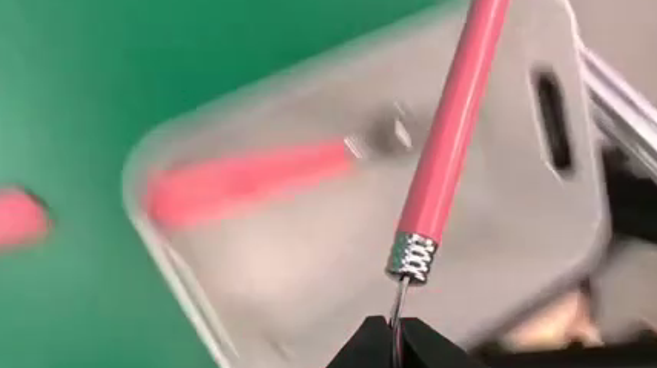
Would you mind estimating how wide the red handle seen at (x=198, y=193) is? -> The red handle seen at (x=198, y=193): about 25 mm.
how far away is the red handle seen at (x=198, y=193) from the camera in this shot -> The depth is 238 mm.
What's the end-to-end length of the red handle seen at (x=198, y=193)? -> Approximately 110 mm.
